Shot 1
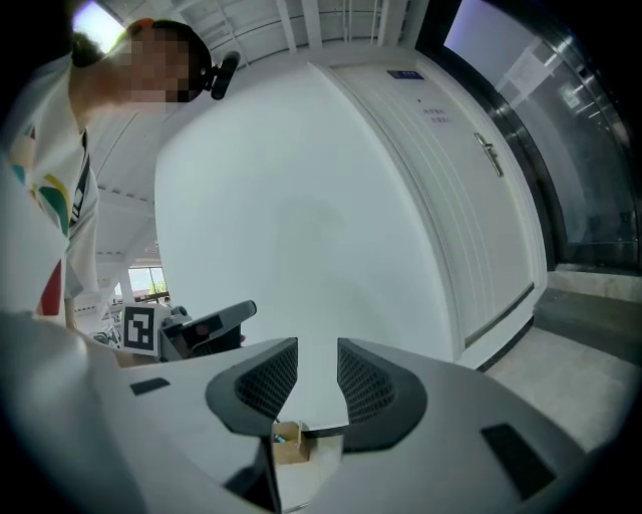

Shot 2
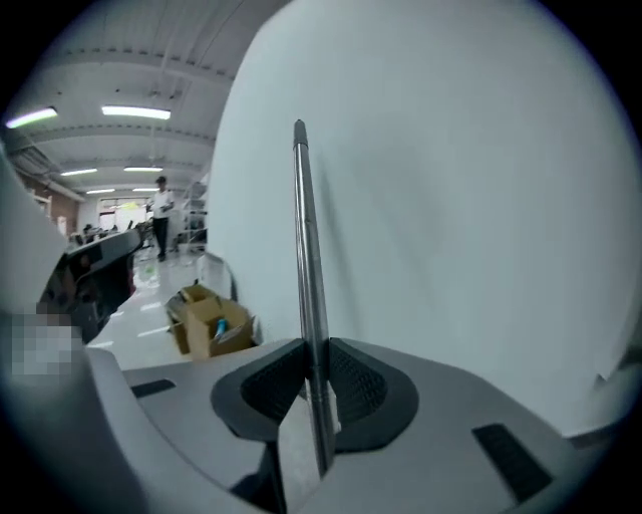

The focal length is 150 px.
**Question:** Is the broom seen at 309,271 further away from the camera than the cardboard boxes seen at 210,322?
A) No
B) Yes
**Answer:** A

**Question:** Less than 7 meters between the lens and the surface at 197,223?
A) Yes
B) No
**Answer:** A

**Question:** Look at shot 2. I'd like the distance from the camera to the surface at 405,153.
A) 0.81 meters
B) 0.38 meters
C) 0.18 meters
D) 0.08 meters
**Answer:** C

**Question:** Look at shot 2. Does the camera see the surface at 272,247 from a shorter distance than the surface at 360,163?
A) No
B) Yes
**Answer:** A

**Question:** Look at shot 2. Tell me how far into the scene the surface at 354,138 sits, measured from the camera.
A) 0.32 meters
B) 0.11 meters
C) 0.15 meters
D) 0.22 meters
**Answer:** D

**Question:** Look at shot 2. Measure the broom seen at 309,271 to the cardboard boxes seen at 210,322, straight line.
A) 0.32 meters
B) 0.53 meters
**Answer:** B

